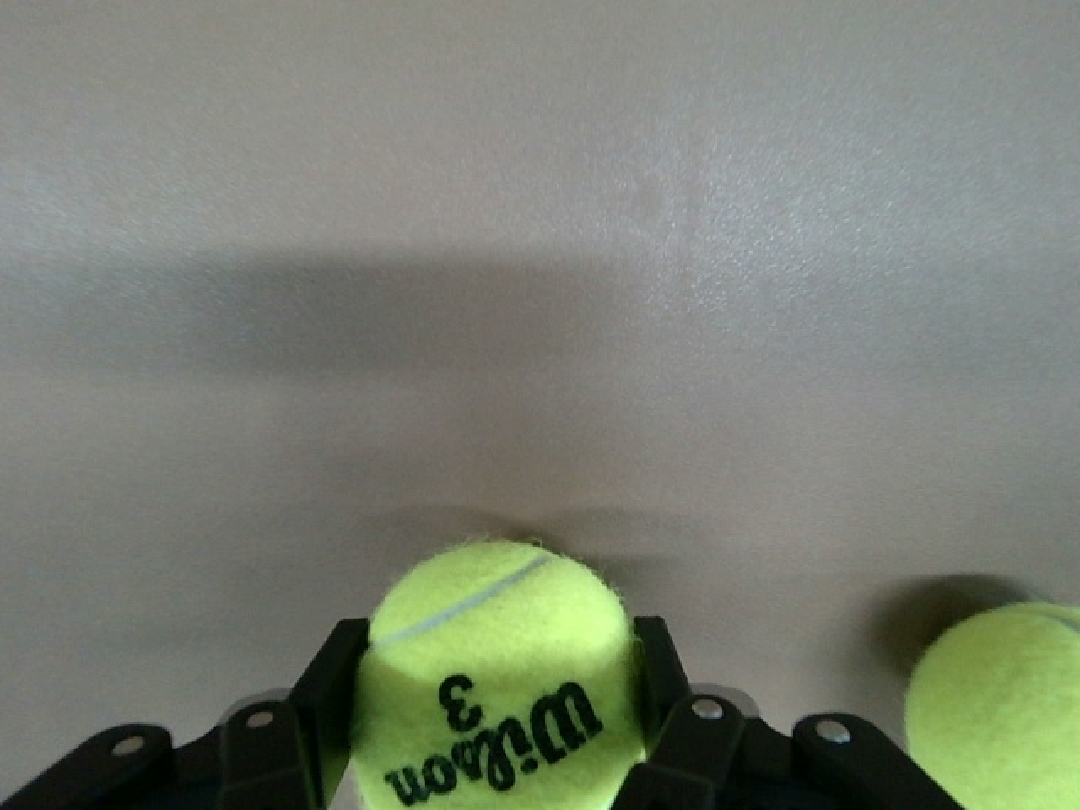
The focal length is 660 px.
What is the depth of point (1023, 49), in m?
0.151
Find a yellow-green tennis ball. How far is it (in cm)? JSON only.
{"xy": [496, 675], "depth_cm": 12.0}
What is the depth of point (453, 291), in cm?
16.6
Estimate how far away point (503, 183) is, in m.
0.160
